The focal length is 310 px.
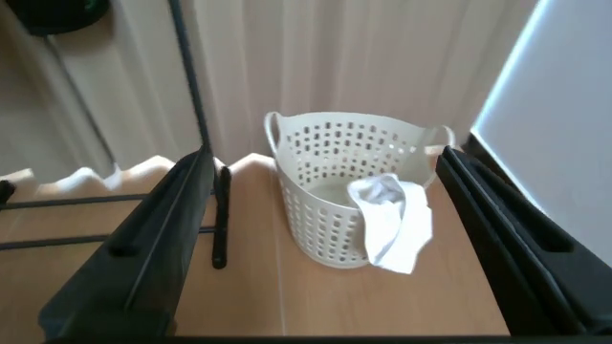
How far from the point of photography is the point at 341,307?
2.698ft

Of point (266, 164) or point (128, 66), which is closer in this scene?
point (128, 66)

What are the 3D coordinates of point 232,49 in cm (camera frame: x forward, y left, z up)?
(92.8, 22.1, 37.1)

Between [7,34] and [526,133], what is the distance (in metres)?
1.50

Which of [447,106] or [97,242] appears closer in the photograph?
[97,242]

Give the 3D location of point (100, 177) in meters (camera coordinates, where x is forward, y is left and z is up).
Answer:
(1.090, 0.733, -0.018)

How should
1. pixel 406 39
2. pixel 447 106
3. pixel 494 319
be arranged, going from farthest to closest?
pixel 447 106
pixel 406 39
pixel 494 319

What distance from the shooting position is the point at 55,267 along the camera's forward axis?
0.86 meters

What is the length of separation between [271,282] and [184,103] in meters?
0.64

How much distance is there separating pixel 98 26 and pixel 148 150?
0.46 m

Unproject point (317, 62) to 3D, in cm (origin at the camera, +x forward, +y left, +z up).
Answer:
(98.6, -3.8, 35.1)

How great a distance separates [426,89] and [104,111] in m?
1.07

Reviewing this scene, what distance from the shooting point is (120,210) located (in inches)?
40.35

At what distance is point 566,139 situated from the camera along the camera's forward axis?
87.6 centimetres

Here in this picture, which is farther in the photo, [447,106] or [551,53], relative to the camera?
[447,106]

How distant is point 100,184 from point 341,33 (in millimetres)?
983

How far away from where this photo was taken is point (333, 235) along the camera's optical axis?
77.0 centimetres

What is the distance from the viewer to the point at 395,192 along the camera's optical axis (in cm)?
69.3

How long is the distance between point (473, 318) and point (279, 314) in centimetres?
51.4

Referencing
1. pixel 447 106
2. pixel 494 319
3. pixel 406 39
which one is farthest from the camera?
pixel 447 106

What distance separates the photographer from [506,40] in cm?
100.1

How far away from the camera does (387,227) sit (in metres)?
0.64

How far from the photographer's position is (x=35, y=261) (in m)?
0.87
